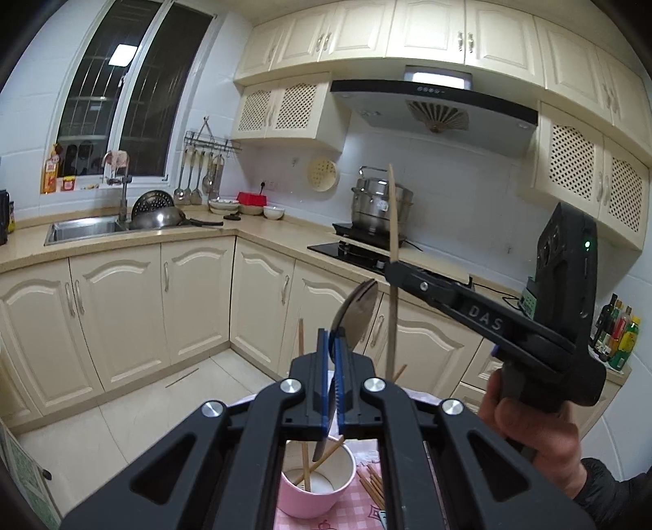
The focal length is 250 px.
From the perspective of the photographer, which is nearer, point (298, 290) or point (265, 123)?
point (298, 290)

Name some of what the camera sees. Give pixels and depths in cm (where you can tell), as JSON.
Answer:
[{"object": "pink checked tablecloth", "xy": [359, 510]}, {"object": "metal spoon", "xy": [355, 314], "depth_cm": 12.7}, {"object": "sink", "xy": [82, 228]}, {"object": "pink cup", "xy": [318, 489]}, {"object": "upright wooden chopstick", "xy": [392, 220]}, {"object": "steel pot", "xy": [381, 204], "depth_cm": 105.1}]

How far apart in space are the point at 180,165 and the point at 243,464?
1742 mm

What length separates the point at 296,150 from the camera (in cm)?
163.3

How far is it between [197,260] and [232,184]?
905 mm

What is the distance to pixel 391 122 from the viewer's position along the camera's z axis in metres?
1.20

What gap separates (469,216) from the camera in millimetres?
1180

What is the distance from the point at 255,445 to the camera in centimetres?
5.1

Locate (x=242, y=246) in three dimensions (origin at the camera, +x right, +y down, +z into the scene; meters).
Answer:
(-0.443, -0.136, 1.231)

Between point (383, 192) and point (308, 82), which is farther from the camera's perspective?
point (308, 82)

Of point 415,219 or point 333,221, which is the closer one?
point 415,219

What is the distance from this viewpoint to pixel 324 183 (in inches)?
60.66

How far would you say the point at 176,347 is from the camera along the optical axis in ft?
3.61

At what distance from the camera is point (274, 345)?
4.090 ft

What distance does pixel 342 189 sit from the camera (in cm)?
152.6

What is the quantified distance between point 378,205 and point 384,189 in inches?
3.09

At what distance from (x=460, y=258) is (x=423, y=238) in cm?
24.3

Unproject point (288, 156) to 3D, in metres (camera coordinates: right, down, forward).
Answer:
(-0.290, -0.848, 1.672)
